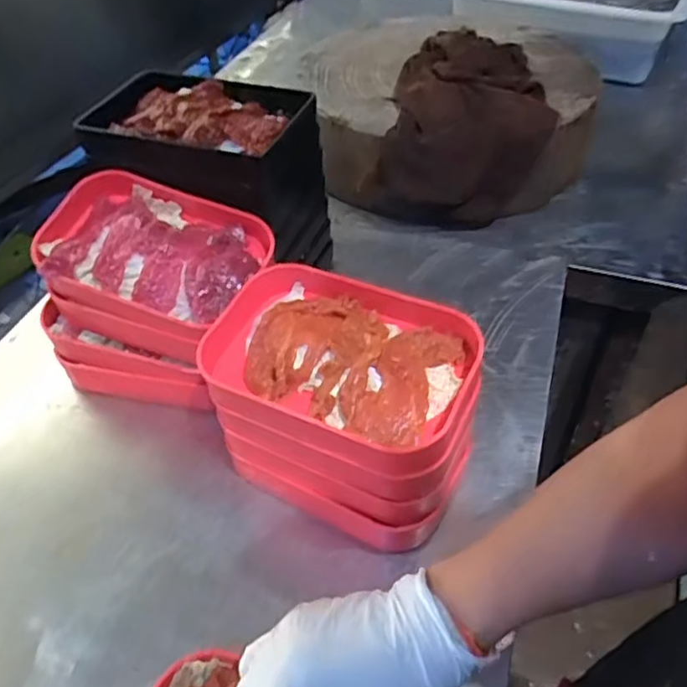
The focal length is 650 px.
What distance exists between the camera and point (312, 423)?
0.416 m

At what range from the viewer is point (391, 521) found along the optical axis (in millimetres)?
458

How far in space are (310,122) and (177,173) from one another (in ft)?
0.446

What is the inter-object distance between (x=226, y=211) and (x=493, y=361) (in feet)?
0.928

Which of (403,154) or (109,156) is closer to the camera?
(109,156)

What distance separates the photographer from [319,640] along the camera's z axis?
30.1 cm

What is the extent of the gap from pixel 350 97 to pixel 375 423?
0.494 m

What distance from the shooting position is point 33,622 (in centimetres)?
46.5

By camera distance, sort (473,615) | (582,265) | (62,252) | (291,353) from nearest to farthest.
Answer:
(473,615) → (291,353) → (62,252) → (582,265)

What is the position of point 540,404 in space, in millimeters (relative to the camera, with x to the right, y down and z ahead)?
(178, 55, 580)

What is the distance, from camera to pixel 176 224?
1.936ft

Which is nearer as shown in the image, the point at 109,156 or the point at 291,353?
the point at 291,353

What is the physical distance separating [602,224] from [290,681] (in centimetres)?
66.2

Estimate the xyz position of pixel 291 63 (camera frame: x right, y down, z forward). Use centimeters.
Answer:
(-9.0, -48.0, 111.4)

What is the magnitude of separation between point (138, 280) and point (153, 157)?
11.2 cm

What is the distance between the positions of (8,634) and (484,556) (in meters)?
0.352

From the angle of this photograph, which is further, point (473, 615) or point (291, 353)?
point (291, 353)

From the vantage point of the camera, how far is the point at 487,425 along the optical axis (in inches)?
22.37

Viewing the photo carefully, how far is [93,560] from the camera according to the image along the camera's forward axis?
49.6 centimetres

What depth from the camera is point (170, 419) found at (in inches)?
23.04

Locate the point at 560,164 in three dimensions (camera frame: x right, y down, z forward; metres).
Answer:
(0.271, -0.223, 0.804)

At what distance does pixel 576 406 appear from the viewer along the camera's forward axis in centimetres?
89.3

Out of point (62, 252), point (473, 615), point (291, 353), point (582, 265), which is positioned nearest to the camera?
point (473, 615)
